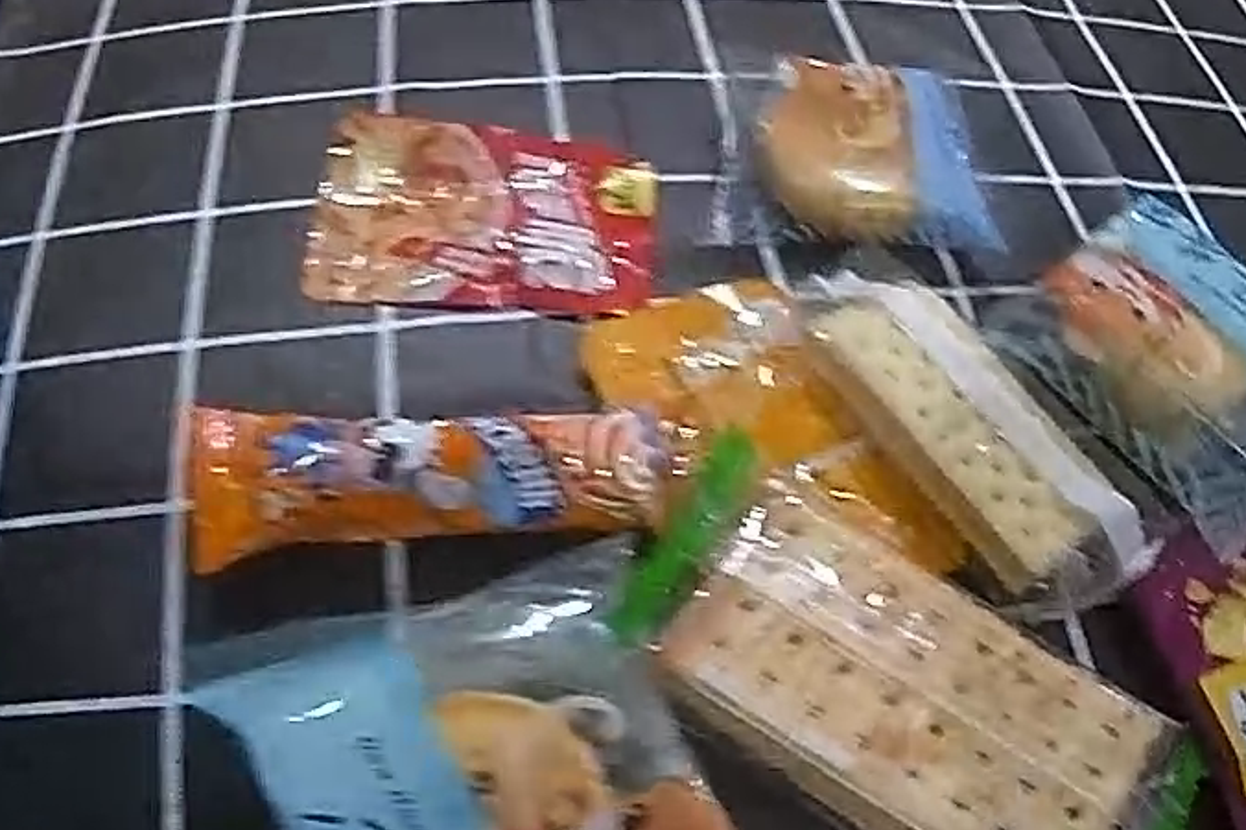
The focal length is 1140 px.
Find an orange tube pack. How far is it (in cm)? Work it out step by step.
Location: (391, 476)
Edges: (187, 491), (671, 491)
Apparent size = 671 - 187 = 484 px
True size: about 10.2 cm
Distance from the camera = focal length * true size / apparent size = 1140 * 10.2 / 484 = 24.0 cm
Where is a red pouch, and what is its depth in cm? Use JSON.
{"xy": [485, 216], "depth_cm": 28.1}
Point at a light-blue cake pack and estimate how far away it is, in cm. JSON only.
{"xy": [505, 806], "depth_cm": 18.1}
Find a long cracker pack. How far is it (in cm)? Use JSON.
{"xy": [909, 716], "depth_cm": 22.1}
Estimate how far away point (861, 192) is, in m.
0.284
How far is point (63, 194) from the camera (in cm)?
28.0
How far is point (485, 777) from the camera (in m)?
0.183
